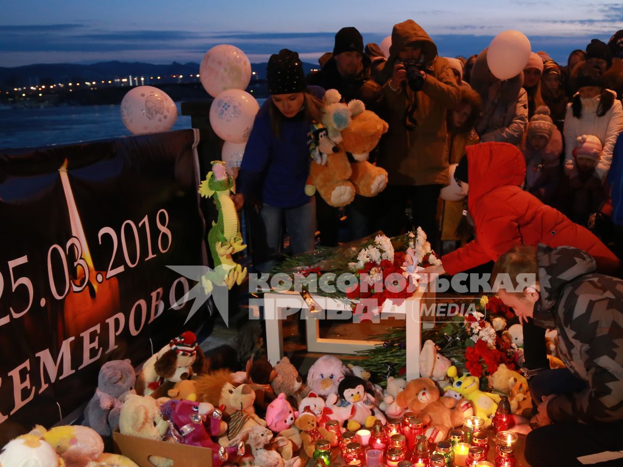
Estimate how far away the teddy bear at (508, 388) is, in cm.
329.1
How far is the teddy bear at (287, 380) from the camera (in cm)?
335.5
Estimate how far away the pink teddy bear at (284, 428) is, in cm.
305.7
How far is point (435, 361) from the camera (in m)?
3.447
